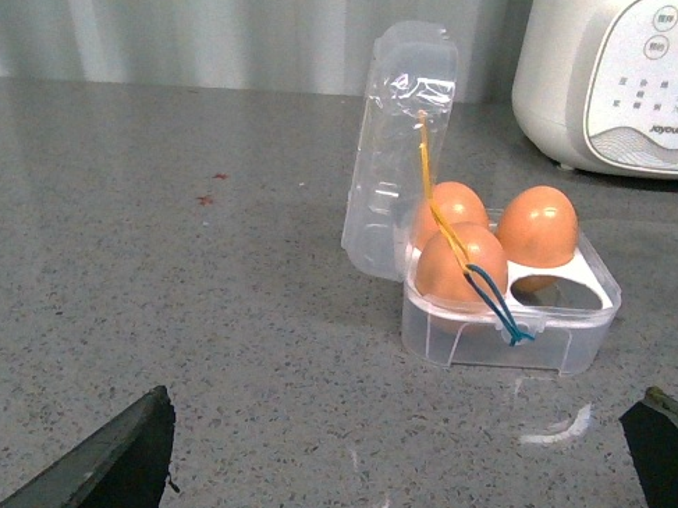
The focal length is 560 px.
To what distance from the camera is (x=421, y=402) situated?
0.237 metres

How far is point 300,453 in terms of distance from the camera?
0.211m

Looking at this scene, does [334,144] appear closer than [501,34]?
Yes

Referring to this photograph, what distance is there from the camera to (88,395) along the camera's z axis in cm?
23.3

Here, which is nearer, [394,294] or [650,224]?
[394,294]

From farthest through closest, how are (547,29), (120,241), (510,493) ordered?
(547,29), (120,241), (510,493)

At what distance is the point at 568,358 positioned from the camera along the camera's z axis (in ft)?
0.822

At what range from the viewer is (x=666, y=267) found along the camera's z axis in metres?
0.357

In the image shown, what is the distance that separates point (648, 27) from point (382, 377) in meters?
0.337

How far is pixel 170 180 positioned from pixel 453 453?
322 millimetres

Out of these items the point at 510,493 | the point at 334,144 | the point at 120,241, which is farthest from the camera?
the point at 334,144

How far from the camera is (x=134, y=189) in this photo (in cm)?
42.6

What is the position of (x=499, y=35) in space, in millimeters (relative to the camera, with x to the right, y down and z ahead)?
(193, -263, 681)

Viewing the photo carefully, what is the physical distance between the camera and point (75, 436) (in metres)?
0.214

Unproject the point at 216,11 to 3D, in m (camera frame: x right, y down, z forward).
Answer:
(-0.145, -0.286, 0.679)

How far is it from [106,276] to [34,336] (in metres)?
0.059

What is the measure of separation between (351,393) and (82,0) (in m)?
0.642

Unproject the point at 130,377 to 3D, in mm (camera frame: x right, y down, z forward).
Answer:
(-92, 55, 244)

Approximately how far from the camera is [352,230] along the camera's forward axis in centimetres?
25.6

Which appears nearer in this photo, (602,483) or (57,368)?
(602,483)

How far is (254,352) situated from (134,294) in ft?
0.277

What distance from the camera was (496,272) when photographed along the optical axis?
244mm
